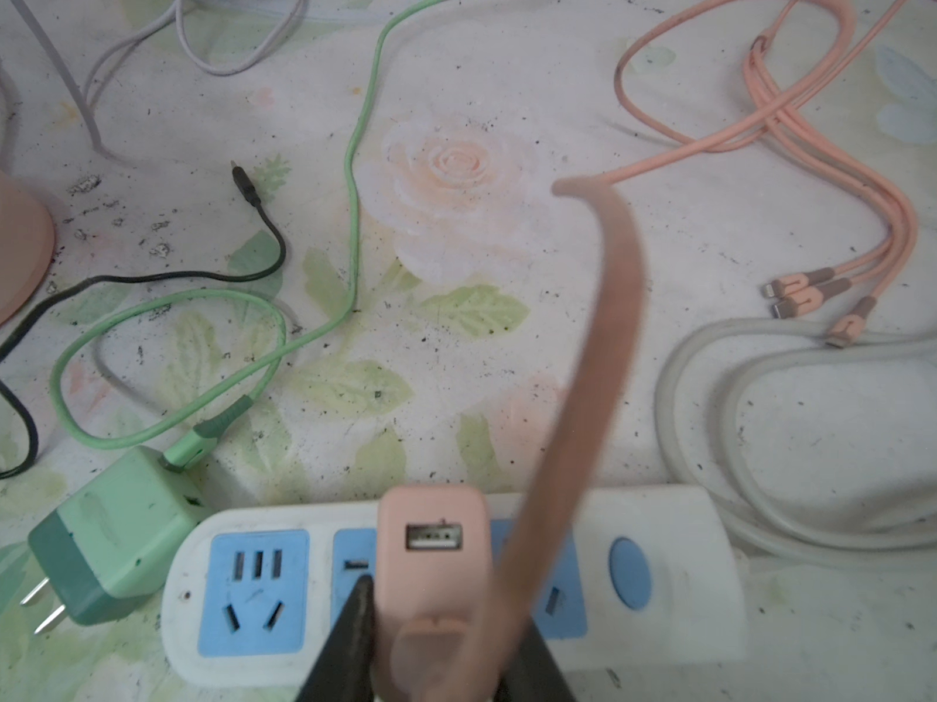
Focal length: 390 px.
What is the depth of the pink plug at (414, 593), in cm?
8.0
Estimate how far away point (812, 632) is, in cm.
14.9
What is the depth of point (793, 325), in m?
0.191
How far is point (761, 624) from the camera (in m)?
0.150
